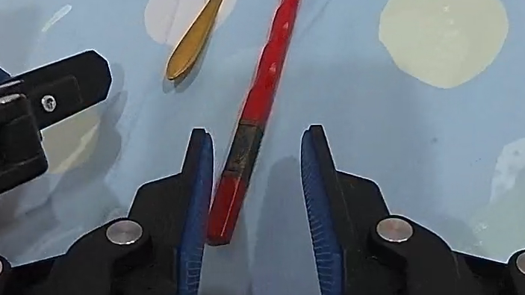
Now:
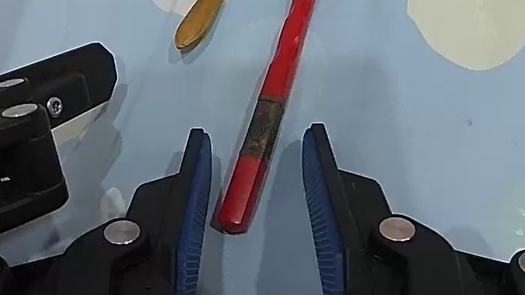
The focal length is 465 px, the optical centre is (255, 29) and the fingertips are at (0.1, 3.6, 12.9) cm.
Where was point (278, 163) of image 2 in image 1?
[267, 176]
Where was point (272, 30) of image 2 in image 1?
[253, 58]
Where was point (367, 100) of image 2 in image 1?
[340, 122]
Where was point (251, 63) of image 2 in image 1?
[234, 91]
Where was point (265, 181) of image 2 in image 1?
[247, 196]
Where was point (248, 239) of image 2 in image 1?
[235, 248]
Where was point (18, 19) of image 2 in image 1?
[29, 53]
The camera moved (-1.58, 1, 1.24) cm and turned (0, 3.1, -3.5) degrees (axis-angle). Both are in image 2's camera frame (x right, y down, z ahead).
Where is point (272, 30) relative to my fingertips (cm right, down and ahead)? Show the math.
In image 1: (253, 58)
Lens distortion: small
With the camera's turn undone = (253, 58) rotated by (0, -3.1, 3.5) degrees = (226, 57)
Shift in x = 226 − 272 = -46 px
Pixels from centre = 226 − 255 = -29 px
Depth = (focal length × move right − pixels from centre × move ahead) ÷ shift = (465 × (-1.58) − (-29) × 1.24) ÷ (-46) = (-734.7 − (-35.96)) ÷ (-46) = -698.74 ÷ (-46) = 15.2 cm
Right of the camera = (x − centre x) × depth ÷ focal length = (272 − 255) × 15.2 ÷ 465 = 0.6 cm
Down from the camera = (y − centre y) × depth ÷ focal length = (30 − 29) × 15.2 ÷ 465 = 0.0 cm
From the fingertips = (right, down, depth) − fingertips = (0.6, 0.0, 15.2) − (0.1, 3.6, 12.9) = (0.5, -3.6, 2.3) cm
Between the fingers? no
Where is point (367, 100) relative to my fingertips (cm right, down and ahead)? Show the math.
In image 1: (340, 122)
Lens distortion: small
With the camera's turn undone = (340, 122) rotated by (0, -3.1, 3.5) degrees = (308, 125)
Shift in x = 308 − 367 = -59 px
Pixels from centre = 308 − 255 = 53 px
Depth = (focal length × move right − pixels from centre × move ahead) ÷ shift = (465 × (-1.58) − 53 × 1.24) ÷ (-59) = (-734.7 − 65.72) ÷ (-59) = -800.42 ÷ (-59) = 13.6 cm
Right of the camera = (x − centre x) × depth ÷ focal length = (367 − 255) × 13.6 ÷ 465 = 3.3 cm
Down from the camera = (y − centre y) × depth ÷ focal length = (100 − 29) × 13.6 ÷ 465 = 2.1 cm
From the fingertips = (right, down, depth) − fingertips = (3.3, 2.1, 13.6) − (0.1, 3.6, 12.9) = (3.2, -1.5, 0.7) cm
Between the fingers? maybe
